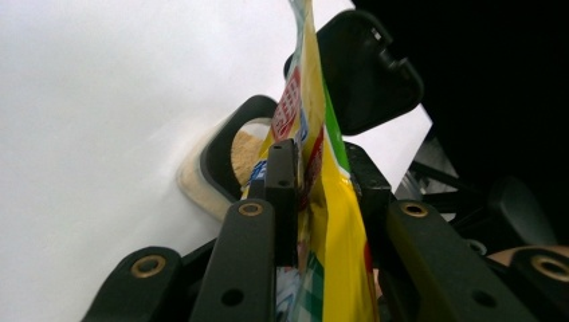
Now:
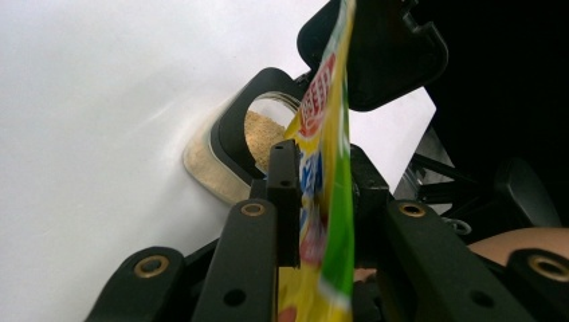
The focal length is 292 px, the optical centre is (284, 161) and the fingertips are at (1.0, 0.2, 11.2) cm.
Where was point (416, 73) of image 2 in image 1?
[396, 104]
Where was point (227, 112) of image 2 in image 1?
[217, 136]
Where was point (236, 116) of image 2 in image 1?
[225, 142]
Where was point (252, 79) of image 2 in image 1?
[242, 106]
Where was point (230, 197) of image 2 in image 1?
[220, 215]
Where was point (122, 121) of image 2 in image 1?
[120, 142]
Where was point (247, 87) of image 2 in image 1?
[237, 113]
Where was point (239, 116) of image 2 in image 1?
[227, 142]
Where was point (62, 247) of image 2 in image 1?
[61, 262]
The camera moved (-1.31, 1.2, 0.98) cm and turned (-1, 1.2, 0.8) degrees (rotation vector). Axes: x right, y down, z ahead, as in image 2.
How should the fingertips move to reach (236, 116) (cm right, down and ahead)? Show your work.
Match in image 1: (225, 142)
Lens distortion: small
Without the rotation = (225, 142) rotated by (1, -1.2, -0.8) degrees = (218, 138)
Parallax in y = 138 - 116 = 22 px
Pixels from centre = 138 - 161 = -23 px
Depth = (focal length * move down - pixels from centre * move ahead) / parallax = (292 * 1.2 - (-23) * 0.98) / 22 = (350.4 - (-22.54)) / 22 = 372.94 / 22 = 17.0 cm
Right of the camera = (x - centre x) * depth / focal length = (236 - 284) * 17.0 / 292 = -2.8 cm
Down from the camera = (y - centre y) * depth / focal length = (116 - 161) * 17.0 / 292 = -2.6 cm
From the fingertips = (right, down, depth) - fingertips = (-2.8, -2.6, 17.0) - (1.0, 0.2, 11.2) = (-3.8, -2.8, 5.8) cm
Would the fingertips close on that exact spot? no
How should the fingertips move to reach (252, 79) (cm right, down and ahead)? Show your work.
Match in image 1: (242, 106)
Lens distortion: small
Without the rotation = (242, 106) rotated by (1, -1.2, -0.8) degrees = (235, 101)
Parallax in y = 101 - 79 = 22 px
Pixels from centre = 101 - 161 = -60 px
Depth = (focal length * move down - pixels from centre * move ahead) / parallax = (292 * 1.2 - (-60) * 0.98) / 22 = (350.4 - (-58.8)) / 22 = 409.2 / 22 = 18.6 cm
Right of the camera = (x - centre x) * depth / focal length = (252 - 284) * 18.6 / 292 = -2.0 cm
Down from the camera = (y - centre y) * depth / focal length = (79 - 161) * 18.6 / 292 = -5.2 cm
From the fingertips = (right, down, depth) - fingertips = (-2.0, -5.2, 18.6) - (1.0, 0.2, 11.2) = (-3.0, -5.4, 7.4) cm
Would the fingertips close on that exact spot? no
